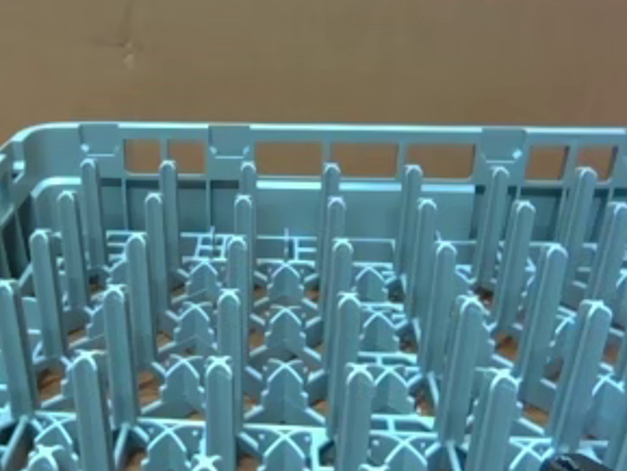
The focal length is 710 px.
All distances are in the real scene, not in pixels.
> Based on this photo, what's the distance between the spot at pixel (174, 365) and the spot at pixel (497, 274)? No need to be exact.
~24 centimetres.
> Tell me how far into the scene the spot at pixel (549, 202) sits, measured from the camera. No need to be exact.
~51 centimetres.
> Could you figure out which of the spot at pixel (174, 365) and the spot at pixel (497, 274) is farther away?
The spot at pixel (497, 274).
